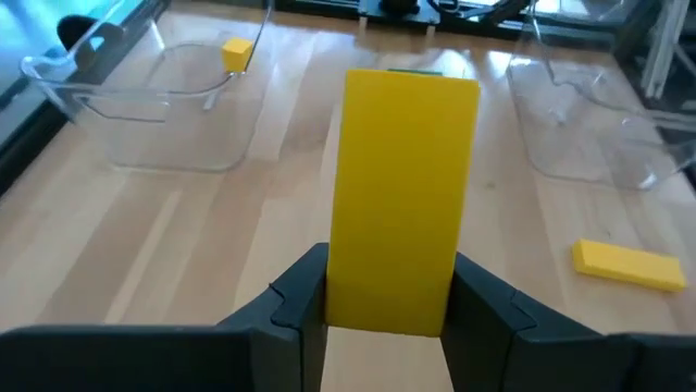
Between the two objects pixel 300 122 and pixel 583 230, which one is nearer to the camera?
pixel 583 230

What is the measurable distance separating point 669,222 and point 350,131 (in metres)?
0.459

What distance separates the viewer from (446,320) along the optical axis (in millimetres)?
88

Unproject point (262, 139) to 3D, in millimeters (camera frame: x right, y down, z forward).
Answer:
(-102, -68, 405)

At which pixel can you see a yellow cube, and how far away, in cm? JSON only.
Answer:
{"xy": [236, 52], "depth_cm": 44.0}

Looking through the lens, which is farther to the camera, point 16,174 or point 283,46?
point 283,46

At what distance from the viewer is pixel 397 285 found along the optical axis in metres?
0.084

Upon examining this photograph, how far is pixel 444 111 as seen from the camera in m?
0.078

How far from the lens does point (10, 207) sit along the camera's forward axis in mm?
326

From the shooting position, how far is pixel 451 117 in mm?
78

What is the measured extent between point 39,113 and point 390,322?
472mm

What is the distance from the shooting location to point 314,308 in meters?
0.073

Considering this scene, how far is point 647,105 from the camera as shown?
0.500 m

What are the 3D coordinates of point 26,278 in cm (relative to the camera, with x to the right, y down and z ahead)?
(-27.0, 6.6, 28.9)

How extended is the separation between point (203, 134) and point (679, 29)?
2.096 ft

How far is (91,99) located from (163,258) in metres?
0.148

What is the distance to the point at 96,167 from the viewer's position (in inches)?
14.27

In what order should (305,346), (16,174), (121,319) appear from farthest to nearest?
(16,174)
(121,319)
(305,346)
